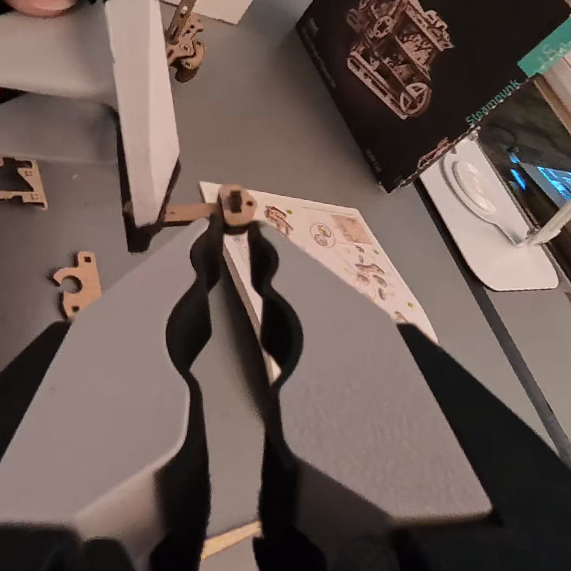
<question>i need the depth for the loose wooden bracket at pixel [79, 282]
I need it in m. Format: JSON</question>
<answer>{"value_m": 0.226}</answer>
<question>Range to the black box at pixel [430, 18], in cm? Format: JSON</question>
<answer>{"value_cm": 39.2}</answer>
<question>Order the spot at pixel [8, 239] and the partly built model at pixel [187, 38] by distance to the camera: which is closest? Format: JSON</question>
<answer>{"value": "spot at pixel [8, 239]"}</answer>
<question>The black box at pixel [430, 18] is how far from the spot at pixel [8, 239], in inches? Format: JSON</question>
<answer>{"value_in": 13.3}</answer>
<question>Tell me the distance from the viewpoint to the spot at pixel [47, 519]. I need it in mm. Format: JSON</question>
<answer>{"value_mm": 63}</answer>
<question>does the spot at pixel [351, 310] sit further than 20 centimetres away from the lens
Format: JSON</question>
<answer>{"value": false}</answer>
